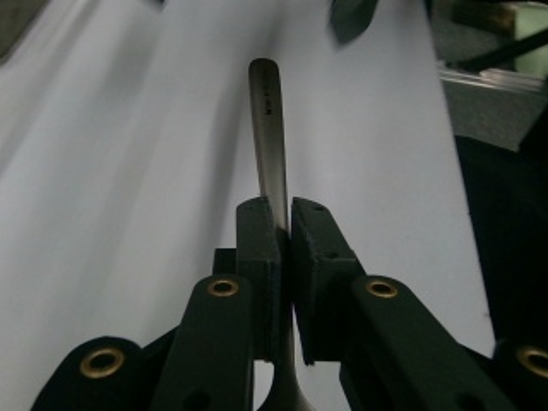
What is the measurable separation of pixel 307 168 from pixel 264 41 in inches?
4.01

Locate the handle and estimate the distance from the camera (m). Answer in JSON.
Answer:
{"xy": [266, 120], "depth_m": 0.129}

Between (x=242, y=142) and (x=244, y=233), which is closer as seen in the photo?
(x=244, y=233)

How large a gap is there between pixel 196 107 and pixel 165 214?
0.231 feet

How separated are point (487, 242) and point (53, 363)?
286 millimetres

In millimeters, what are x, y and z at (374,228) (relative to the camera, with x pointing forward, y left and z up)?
(184, -48, -11)

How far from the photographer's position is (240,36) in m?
0.243

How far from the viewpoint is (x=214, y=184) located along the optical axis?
0.185m

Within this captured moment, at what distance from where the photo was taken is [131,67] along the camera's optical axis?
0.218 meters

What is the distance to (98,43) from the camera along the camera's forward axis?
225 mm

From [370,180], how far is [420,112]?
6.3 cm

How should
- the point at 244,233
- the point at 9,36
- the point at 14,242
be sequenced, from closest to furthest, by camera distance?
the point at 244,233
the point at 14,242
the point at 9,36

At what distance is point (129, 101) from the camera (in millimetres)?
204

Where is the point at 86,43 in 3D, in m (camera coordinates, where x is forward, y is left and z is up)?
(0.224, 0.118, 0.102)

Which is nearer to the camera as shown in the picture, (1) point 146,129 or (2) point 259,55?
(1) point 146,129

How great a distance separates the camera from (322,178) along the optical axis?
194 millimetres

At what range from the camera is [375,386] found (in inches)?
2.57

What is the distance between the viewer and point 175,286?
157 mm
